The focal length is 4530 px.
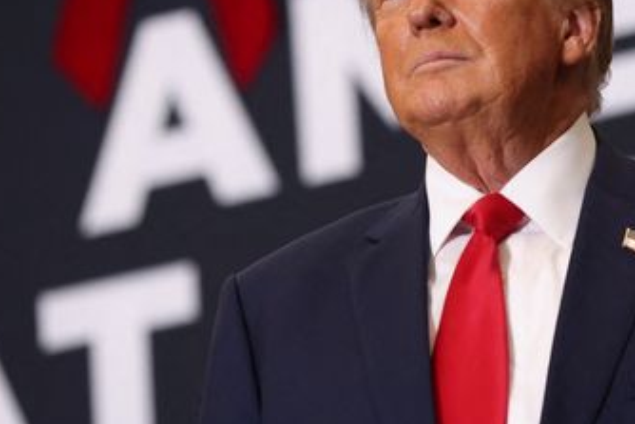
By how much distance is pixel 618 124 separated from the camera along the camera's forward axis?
6831 millimetres

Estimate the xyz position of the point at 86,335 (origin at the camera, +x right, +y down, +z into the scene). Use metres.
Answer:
(-0.38, 0.21, 7.52)

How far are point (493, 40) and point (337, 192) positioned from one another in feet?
8.83

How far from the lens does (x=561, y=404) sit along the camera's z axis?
4.22 m

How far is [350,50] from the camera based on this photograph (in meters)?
7.32

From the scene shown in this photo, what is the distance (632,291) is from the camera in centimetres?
434

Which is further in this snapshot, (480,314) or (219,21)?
(219,21)

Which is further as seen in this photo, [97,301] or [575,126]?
[97,301]

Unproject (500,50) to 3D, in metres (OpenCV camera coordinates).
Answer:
(0.18, -0.16, 4.55)

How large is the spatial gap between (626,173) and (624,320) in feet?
1.05

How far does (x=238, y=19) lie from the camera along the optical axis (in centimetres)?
747

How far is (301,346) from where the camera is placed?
4588 mm

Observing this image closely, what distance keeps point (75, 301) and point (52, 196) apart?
21 cm

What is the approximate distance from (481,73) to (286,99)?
286cm

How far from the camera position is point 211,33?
24.7 feet

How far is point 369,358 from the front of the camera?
445cm

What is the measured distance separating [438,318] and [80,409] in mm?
3038

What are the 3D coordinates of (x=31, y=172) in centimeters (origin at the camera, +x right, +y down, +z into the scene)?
(-49, -7, 772)

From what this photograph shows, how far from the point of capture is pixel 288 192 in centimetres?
733

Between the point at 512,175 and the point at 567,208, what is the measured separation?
98 mm
